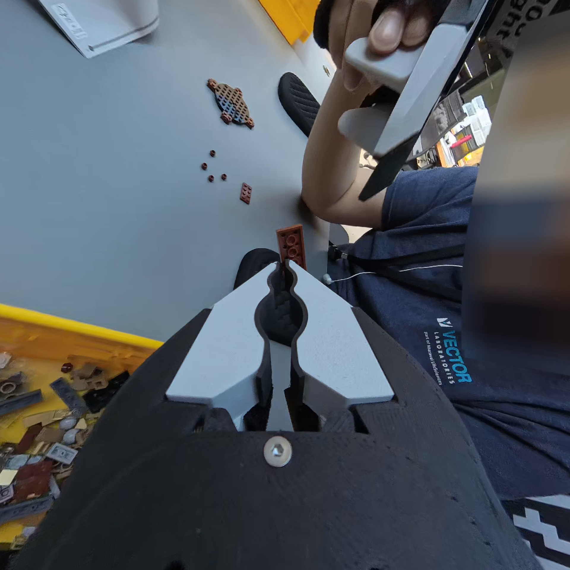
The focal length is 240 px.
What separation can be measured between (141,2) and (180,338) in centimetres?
43.1

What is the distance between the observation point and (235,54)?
43.8 cm

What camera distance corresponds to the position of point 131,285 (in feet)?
0.77

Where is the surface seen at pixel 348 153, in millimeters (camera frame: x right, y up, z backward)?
(88, 182, -331)

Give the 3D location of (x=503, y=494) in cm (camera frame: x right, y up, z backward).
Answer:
(22.2, -21.2, -24.3)

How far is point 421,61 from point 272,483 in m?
0.18

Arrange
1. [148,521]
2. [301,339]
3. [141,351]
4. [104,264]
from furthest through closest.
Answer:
1. [104,264]
2. [141,351]
3. [301,339]
4. [148,521]

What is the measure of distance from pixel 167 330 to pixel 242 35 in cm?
58.1

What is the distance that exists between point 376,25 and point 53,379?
0.31m

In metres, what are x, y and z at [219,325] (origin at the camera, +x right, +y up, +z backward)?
(-0.024, -0.015, -0.088)

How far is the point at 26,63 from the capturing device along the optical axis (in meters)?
0.22

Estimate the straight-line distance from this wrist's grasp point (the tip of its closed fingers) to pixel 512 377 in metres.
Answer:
0.29

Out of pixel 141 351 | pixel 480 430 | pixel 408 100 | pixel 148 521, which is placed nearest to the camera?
pixel 148 521

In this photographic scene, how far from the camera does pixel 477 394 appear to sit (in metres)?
0.27

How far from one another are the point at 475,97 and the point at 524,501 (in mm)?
4927

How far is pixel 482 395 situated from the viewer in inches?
10.39

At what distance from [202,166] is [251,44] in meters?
0.36

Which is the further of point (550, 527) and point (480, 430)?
point (550, 527)

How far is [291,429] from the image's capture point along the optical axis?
1.062ft

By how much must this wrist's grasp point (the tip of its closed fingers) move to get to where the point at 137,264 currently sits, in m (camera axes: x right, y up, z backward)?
(-0.148, 0.006, -0.088)

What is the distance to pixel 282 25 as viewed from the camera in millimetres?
573

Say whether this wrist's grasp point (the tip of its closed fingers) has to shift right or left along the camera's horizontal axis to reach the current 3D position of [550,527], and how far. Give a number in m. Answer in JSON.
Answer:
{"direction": "right", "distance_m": 0.463}

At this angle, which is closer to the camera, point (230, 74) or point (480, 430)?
point (480, 430)

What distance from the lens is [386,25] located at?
123 millimetres

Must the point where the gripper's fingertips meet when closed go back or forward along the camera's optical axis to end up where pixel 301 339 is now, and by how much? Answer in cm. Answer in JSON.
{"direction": "back", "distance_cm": 7.1}

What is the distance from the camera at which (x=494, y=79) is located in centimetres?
345.1

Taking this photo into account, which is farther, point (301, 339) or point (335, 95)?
point (335, 95)
